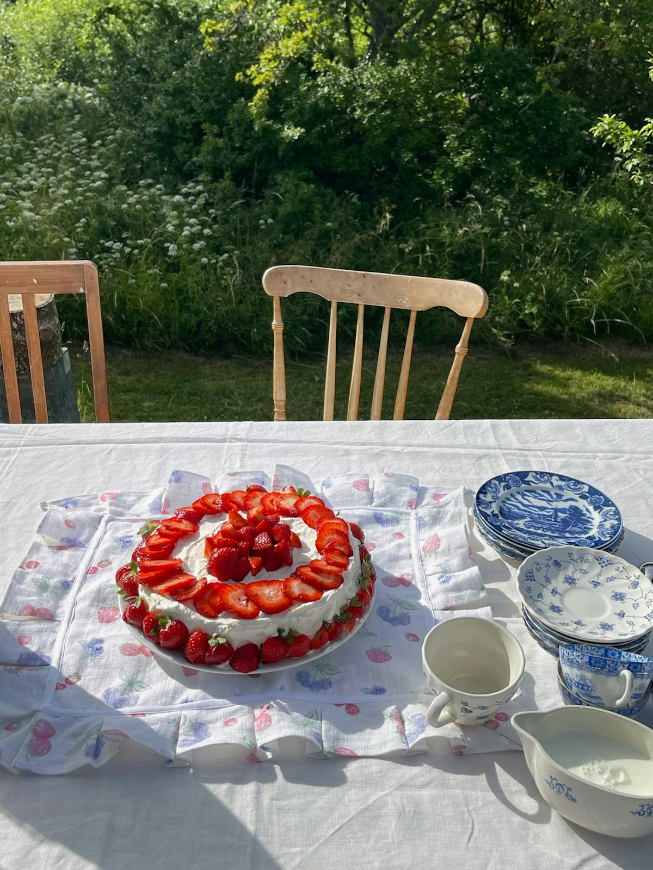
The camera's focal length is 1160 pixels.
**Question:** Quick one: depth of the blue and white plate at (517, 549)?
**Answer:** Estimated at 137.7 centimetres.

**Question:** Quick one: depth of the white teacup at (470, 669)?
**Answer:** Estimated at 120.3 centimetres.

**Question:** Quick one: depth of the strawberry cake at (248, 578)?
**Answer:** Estimated at 124.6 centimetres.

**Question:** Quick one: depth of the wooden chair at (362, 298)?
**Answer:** Estimated at 195.6 centimetres.

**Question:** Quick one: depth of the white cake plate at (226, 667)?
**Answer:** Estimated at 118.5 centimetres.

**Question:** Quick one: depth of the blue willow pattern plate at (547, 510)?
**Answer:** Estimated at 146.6 centimetres.

